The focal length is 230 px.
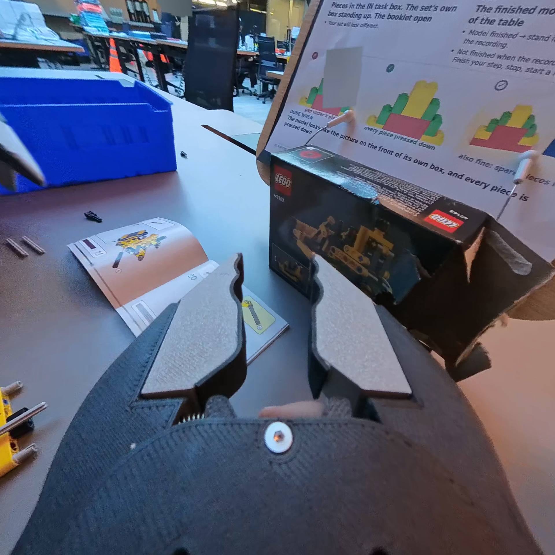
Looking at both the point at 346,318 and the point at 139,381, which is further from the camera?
the point at 346,318

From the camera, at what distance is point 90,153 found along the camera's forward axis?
339 millimetres

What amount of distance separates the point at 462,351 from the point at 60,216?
0.440 metres

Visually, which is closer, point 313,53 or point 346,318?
point 346,318

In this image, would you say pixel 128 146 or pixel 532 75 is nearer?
pixel 532 75

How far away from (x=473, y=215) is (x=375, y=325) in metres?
0.099

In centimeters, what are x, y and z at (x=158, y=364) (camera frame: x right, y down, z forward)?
(-3.5, 2.6, 6.9)

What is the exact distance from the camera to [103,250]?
226 mm

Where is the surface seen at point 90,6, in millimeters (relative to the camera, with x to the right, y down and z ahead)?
(-3153, -4573, 3929)

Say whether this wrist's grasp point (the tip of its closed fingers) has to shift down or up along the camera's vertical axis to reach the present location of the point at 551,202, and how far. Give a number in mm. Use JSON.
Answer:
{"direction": "up", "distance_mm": 37}

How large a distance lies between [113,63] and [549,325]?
22.386 feet

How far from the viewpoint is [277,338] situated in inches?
8.03

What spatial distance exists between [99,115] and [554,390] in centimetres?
57.9

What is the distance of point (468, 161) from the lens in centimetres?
18.1

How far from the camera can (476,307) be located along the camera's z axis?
12.6 centimetres

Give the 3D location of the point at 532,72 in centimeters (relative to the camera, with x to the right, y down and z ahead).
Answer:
(17.3, -13.9, 15.8)

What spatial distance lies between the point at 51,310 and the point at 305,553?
262 millimetres

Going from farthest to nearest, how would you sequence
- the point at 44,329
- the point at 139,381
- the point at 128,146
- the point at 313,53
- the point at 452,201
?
the point at 128,146 > the point at 313,53 > the point at 44,329 > the point at 452,201 > the point at 139,381

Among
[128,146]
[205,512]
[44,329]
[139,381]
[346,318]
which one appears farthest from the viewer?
[128,146]

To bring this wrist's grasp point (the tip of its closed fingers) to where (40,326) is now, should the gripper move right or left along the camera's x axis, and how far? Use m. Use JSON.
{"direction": "left", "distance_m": 0.195}

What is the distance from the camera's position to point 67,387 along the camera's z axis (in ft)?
0.532

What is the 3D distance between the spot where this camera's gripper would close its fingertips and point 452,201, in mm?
108

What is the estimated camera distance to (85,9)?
153.40 inches

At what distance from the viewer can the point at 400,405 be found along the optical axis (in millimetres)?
60

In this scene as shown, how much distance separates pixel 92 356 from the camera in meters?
0.178

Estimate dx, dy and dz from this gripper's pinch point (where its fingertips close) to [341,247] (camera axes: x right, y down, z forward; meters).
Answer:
(0.048, -0.008, 0.018)

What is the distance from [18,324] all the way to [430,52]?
1.326 ft
